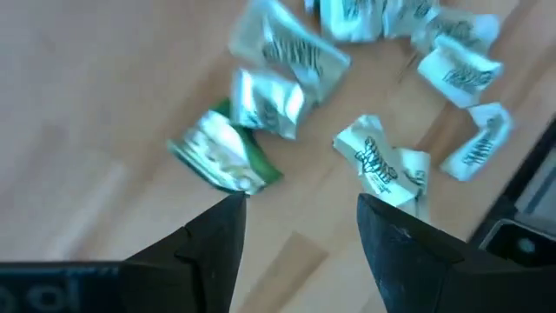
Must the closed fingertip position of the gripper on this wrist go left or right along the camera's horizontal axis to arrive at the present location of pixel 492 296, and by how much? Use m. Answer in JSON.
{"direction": "right", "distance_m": 0.027}

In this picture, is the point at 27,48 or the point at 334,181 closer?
the point at 27,48

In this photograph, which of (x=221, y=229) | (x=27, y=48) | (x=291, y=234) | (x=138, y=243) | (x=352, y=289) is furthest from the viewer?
(x=352, y=289)

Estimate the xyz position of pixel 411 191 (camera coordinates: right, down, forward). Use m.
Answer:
(0.084, 0.021, 0.179)

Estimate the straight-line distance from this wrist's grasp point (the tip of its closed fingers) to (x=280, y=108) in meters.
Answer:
0.06

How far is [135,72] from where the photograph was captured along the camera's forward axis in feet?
0.42

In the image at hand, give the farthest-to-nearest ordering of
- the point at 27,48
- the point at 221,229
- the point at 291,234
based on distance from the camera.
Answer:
the point at 291,234
the point at 27,48
the point at 221,229

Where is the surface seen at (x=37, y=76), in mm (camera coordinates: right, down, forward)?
(-103, -35, 118)

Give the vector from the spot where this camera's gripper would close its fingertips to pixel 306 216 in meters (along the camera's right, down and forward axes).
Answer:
(0.006, 0.016, 0.060)

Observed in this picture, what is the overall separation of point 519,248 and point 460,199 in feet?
0.15

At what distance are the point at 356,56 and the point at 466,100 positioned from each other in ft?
0.27

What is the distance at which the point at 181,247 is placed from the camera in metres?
0.06

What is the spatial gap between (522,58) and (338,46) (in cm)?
15.2

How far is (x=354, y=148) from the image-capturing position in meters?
0.17

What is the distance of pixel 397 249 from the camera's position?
0.08 m

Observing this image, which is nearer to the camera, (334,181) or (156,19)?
(156,19)

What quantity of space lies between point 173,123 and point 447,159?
0.18 m

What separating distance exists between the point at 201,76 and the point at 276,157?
0.189ft

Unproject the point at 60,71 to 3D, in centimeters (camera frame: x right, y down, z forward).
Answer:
(-9.5, -3.8, 12.0)

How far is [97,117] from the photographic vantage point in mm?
128

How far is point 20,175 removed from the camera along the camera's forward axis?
0.12 metres

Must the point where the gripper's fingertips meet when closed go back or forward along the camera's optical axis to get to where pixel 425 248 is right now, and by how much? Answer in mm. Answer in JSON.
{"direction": "back", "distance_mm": 43}

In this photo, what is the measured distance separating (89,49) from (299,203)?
0.13 metres

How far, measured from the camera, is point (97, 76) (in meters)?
0.12

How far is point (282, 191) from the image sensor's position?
162 mm

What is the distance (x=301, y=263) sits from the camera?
17.5 centimetres

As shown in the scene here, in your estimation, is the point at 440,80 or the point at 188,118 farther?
the point at 440,80
